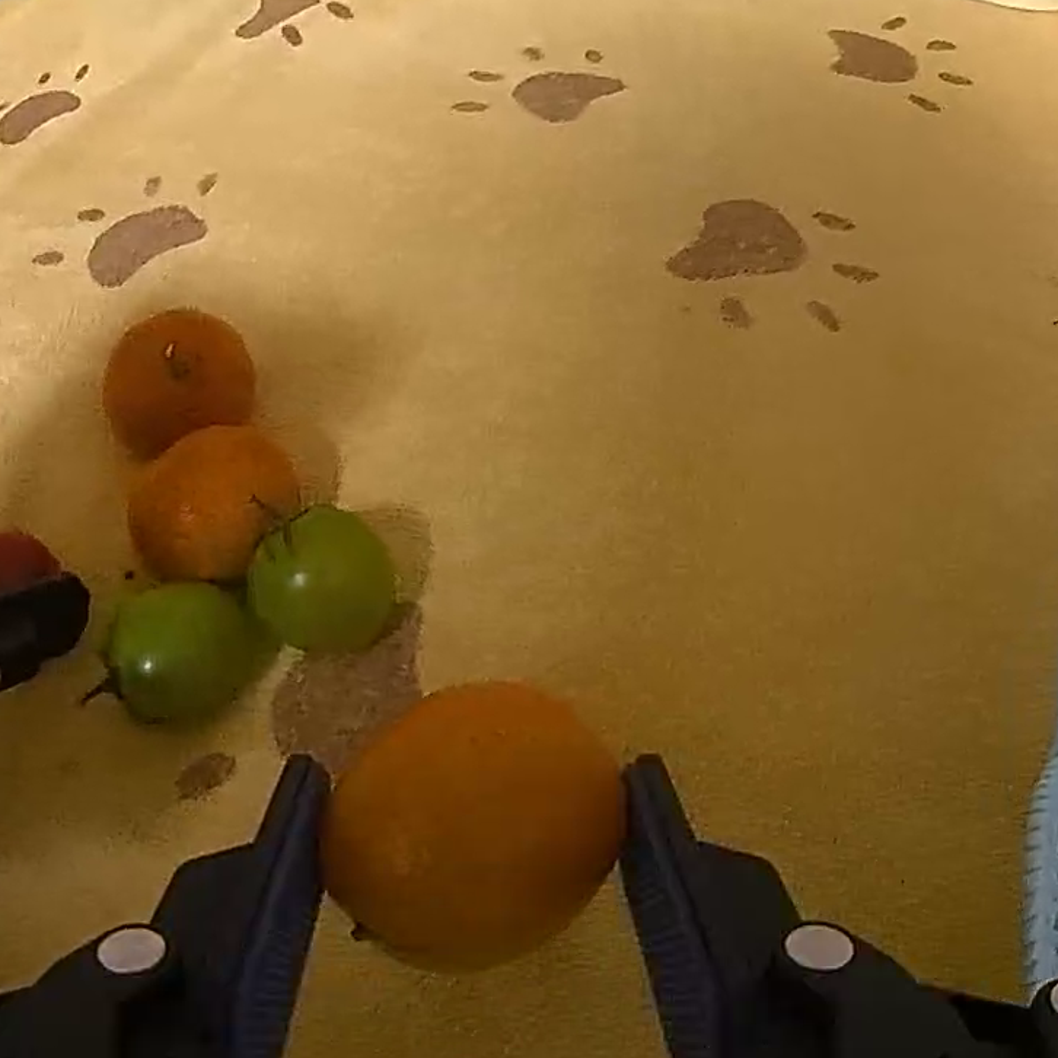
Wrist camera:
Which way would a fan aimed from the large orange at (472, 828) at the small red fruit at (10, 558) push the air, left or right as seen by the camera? left
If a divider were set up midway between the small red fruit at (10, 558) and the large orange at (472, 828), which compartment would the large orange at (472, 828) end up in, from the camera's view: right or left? right
